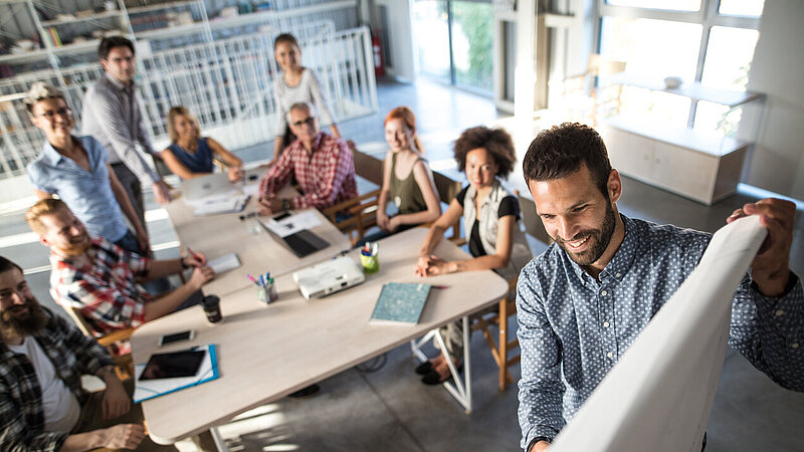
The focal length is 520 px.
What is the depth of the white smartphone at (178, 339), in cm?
226.4
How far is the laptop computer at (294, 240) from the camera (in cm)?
286.9
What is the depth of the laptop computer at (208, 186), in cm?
366.0
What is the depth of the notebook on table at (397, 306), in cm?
230.7
